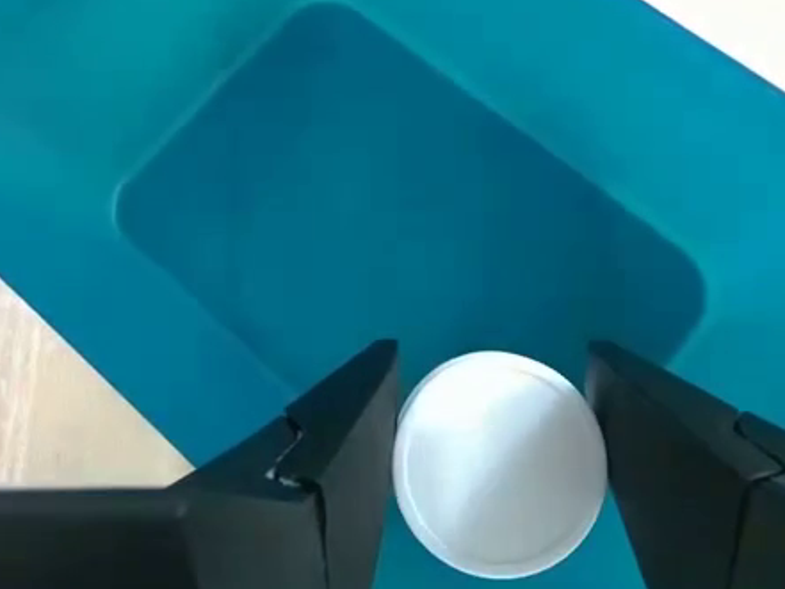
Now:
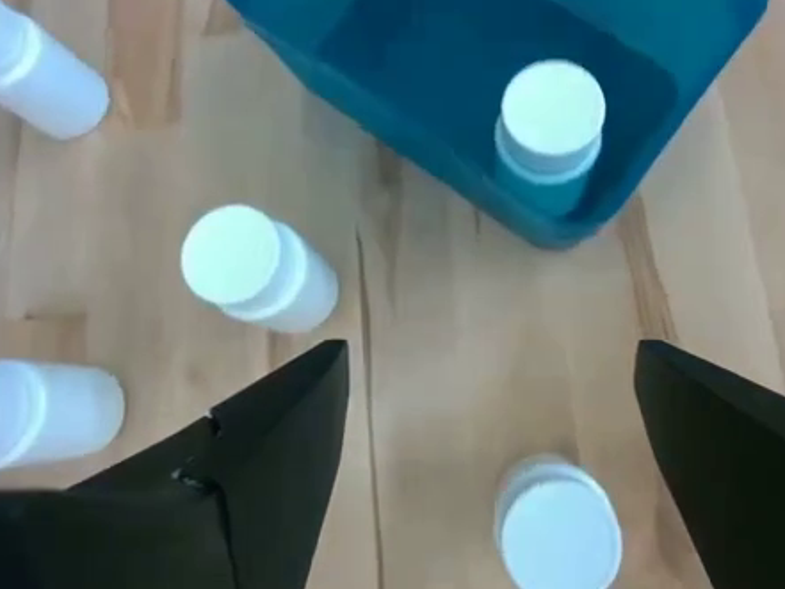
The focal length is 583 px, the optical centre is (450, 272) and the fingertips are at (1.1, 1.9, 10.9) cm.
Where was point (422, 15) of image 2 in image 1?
[309, 140]
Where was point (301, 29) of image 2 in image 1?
[96, 162]
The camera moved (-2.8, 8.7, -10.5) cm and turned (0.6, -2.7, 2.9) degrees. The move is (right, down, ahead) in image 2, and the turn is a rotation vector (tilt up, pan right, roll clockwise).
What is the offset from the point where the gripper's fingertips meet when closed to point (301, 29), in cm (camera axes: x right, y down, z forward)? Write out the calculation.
Match in image 1: (96, 162)
Lens distortion: small
Without the rotation = (96, 162) rotated by (-0.6, 2.7, -2.9) degrees = (128, 188)
Shift in x = 128 - 301 = -173 px
Pixels from centre = 128 - 450 = -322 px
Depth = (focal length × move right - pixels from centre × move ahead) / shift = (583 × (-2.8) - (-322) × (-10.5)) / (-173) = (-1632.4 - 3381) / (-173) = -5013.4 / (-173) = 29.0 cm
Right of the camera = (x - centre x) × depth / focal length = (301 - 450) × 29.0 / 583 = -7.4 cm
Down from the camera = (y - centre y) × depth / focal length = (29 - 272) × 29.0 / 583 = -12.1 cm
Offset = (right, down, depth) - fingertips = (-7.4, -12.1, 29.0) - (1.1, 1.9, 10.9) = (-8.5, -14.0, 18.1) cm
If I closed now, would that point be between the fingertips? no
